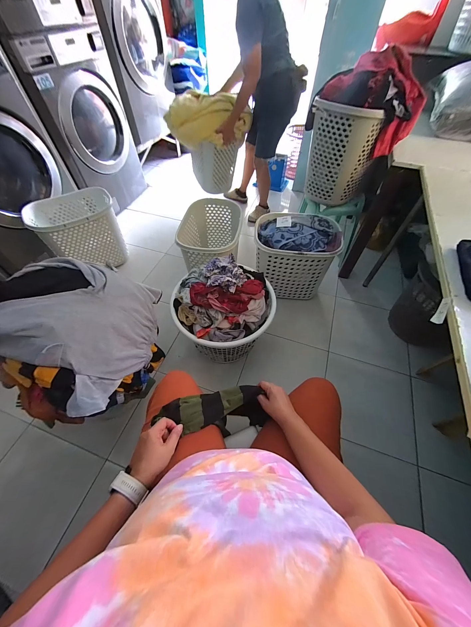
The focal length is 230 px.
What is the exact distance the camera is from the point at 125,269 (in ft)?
5.262

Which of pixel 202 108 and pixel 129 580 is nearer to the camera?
pixel 129 580

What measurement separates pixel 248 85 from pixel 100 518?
1.689 m

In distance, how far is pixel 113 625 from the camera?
17.3 centimetres

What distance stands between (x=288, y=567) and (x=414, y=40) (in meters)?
2.303

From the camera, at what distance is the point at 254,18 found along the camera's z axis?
108.0cm

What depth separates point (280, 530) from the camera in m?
0.236

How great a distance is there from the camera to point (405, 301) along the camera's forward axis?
1.186 m

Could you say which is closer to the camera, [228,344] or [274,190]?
[228,344]

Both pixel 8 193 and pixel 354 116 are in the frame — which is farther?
pixel 8 193

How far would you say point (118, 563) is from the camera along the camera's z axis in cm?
20.8

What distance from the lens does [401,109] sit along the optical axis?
853mm

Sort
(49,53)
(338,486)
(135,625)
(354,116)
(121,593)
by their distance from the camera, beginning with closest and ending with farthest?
(135,625) → (121,593) → (338,486) → (354,116) → (49,53)

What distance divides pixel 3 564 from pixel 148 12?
2.958 metres

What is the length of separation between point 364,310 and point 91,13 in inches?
87.79

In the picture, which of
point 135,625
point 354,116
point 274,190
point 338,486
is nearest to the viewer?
point 135,625

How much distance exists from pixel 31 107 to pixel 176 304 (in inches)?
50.58

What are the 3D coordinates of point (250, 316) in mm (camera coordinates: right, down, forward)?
(61, 13, 965)

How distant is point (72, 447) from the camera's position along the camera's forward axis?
935mm

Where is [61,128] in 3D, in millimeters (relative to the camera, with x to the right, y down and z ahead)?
(-992, -1056, 1334)

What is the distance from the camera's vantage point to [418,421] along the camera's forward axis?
1.041 m

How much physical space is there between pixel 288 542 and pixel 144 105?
283.4 cm

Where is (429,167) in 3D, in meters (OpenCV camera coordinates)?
(0.767, -0.577, 0.922)
